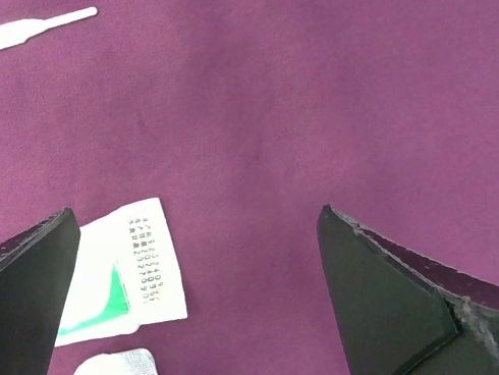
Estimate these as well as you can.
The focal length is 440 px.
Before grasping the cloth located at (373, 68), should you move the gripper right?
yes

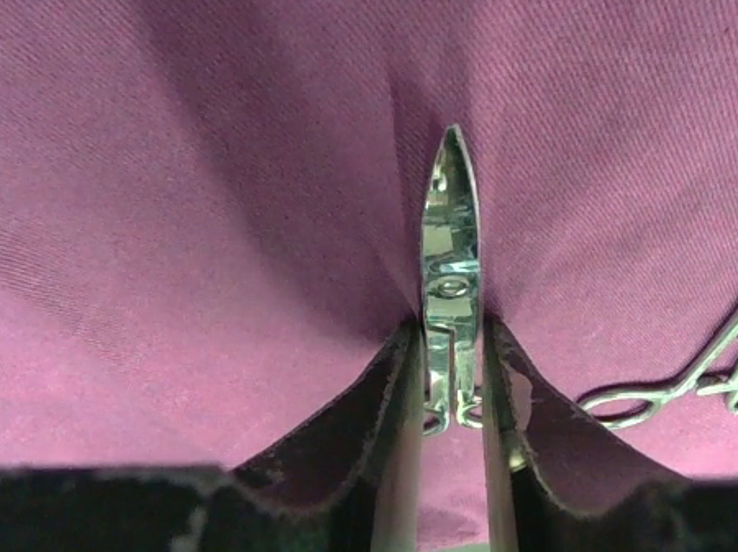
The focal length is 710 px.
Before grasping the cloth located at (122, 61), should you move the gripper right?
no

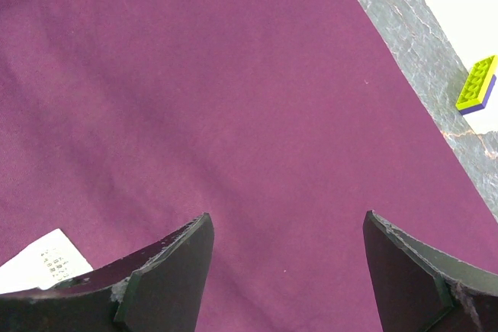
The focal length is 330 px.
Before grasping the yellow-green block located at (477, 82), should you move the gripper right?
yes

